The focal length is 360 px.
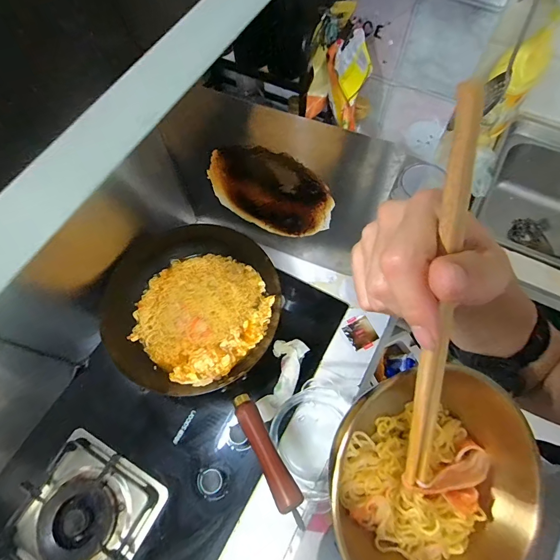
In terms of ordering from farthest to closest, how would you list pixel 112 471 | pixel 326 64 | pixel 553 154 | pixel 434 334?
pixel 553 154, pixel 112 471, pixel 326 64, pixel 434 334

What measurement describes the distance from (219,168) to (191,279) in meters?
0.222

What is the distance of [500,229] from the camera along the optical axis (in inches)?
43.49

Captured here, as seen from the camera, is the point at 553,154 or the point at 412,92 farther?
the point at 553,154

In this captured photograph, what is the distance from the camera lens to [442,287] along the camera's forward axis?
13.9cm

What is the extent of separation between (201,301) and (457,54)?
0.598 metres

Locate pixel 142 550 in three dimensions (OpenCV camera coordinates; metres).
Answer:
(-0.233, 0.457, 0.608)

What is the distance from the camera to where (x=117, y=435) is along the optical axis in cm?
70.0

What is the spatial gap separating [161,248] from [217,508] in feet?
1.611

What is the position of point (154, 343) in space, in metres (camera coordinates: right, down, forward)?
(-0.235, 0.119, 0.674)

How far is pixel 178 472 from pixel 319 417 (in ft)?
0.912

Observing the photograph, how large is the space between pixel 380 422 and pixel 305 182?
432 millimetres

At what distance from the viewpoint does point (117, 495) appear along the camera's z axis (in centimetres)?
64.2

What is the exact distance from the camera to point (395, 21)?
560 mm

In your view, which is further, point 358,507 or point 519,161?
point 519,161

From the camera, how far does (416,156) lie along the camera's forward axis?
739 mm

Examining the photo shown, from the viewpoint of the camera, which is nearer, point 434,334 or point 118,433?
point 434,334

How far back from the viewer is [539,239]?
3.597 feet

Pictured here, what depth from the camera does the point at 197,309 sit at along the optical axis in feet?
2.252

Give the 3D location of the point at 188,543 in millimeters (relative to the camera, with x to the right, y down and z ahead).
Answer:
(-157, 453, 618)

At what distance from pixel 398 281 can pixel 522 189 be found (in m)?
1.166

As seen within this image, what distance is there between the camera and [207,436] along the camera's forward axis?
0.679 meters

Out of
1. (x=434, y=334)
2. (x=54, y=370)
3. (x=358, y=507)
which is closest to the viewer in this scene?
(x=434, y=334)
